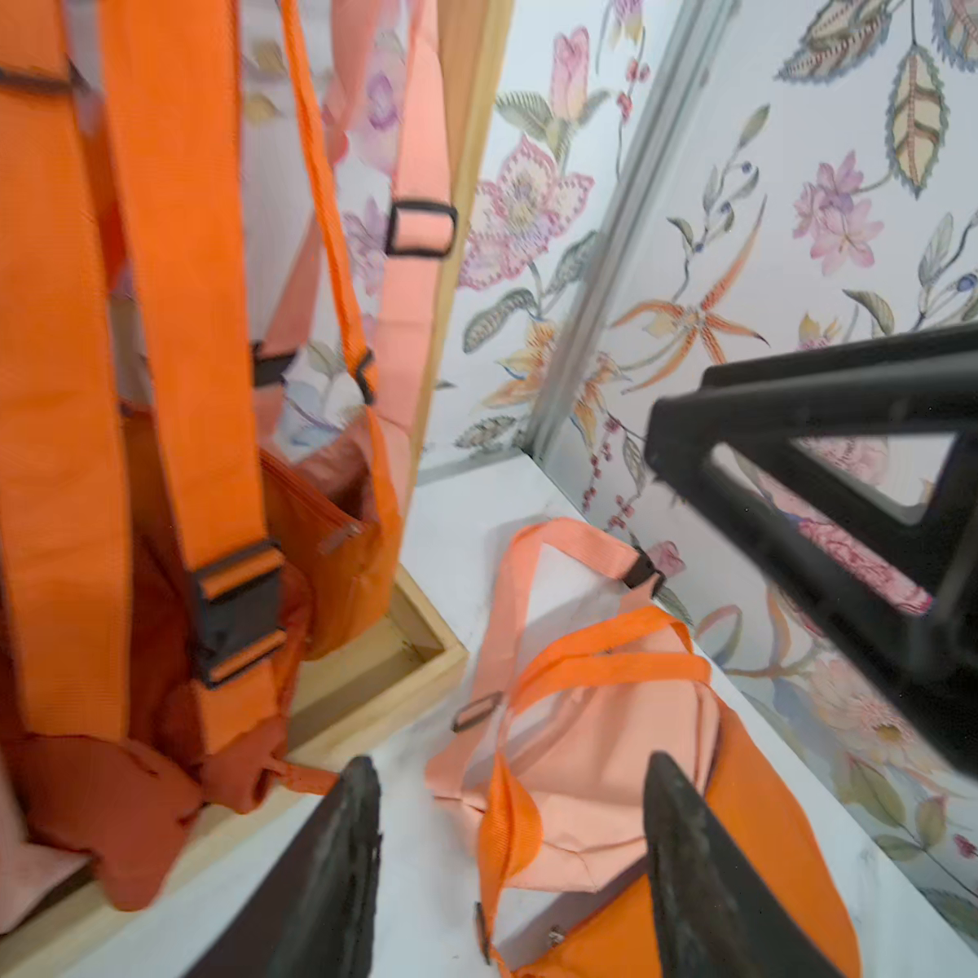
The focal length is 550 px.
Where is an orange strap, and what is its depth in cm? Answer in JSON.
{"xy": [52, 409], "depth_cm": 17.6}
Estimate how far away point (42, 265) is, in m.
0.163
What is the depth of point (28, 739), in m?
0.221
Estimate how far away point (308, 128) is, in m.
0.218
